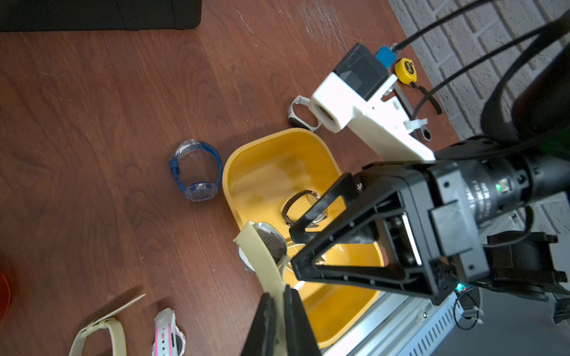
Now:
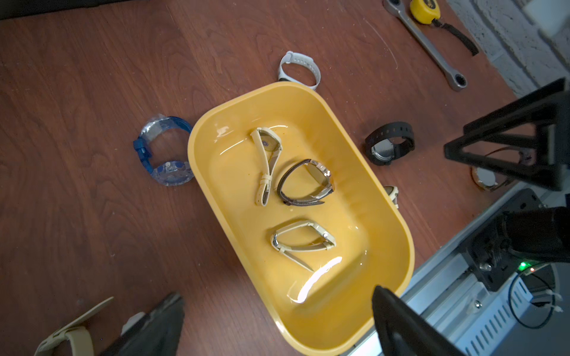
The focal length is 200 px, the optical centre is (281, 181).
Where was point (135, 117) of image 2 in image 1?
[166, 136]
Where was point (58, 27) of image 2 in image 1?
[101, 45]
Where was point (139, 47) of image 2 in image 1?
[173, 73]
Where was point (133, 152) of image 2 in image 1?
[165, 168]
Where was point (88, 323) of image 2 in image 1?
[118, 315]
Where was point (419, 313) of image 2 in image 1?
[381, 321]
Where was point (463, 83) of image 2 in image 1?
[429, 137]
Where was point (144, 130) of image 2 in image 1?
[178, 151]
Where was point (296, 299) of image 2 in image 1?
hidden
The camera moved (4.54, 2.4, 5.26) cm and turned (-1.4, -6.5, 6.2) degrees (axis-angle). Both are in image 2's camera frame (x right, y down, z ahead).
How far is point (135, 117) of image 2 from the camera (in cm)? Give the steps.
In image 1: (166, 136)
Lens distortion: small
Corrected for the turn = (166, 136) rotated by (1.4, 6.5, -6.2) degrees = (190, 144)
Parallax in x = 190 - 135 = 55 px
Pixels from centre = 190 - 281 = -91 px
Depth = (focal length * move right - pixels from centre * move ahead) / parallax = (200 * 4.54 - (-91) * 5.26) / 55 = (908 - (-478.66)) / 55 = 1386.66 / 55 = 25.2 cm
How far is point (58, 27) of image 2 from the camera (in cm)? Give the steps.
In image 1: (101, 45)
Lens distortion: small, but non-square pixels can throw off triangulation
Depth: about 25.9 cm
